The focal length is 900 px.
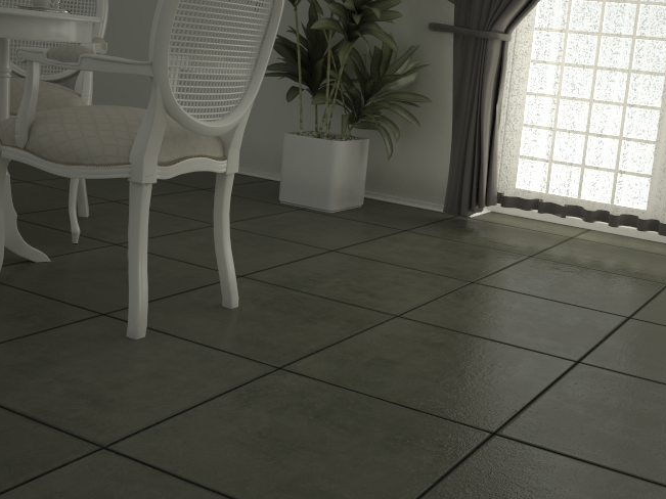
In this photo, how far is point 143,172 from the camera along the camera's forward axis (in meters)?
2.39

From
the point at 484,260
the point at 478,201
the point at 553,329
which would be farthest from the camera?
the point at 478,201

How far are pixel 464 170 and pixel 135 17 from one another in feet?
8.50

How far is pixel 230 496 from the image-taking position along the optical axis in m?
1.69

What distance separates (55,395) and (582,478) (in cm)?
115

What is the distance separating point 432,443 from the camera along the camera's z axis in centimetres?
196

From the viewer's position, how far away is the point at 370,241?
3861 millimetres

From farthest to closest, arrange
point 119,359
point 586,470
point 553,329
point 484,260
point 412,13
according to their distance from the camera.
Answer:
point 412,13 > point 484,260 > point 553,329 > point 119,359 > point 586,470

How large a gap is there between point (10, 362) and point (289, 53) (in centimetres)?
278

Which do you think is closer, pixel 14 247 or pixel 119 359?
pixel 119 359

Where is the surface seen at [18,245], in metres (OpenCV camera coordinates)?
(-1.03, -0.02, 3.07)

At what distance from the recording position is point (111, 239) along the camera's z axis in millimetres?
3522

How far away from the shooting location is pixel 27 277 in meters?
2.94

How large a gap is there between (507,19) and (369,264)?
144 centimetres

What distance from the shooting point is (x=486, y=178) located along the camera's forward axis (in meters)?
4.24

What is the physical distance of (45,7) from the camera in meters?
2.70

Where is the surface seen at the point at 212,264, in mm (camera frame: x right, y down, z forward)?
(-428, 50, 3284)

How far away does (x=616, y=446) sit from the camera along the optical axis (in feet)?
6.59

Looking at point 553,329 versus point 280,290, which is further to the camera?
point 280,290

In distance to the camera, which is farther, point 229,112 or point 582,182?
point 582,182

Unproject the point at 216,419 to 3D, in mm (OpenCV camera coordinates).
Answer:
(-248, 363, 2005)

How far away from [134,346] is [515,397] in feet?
3.23

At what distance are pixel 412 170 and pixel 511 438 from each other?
9.53 feet
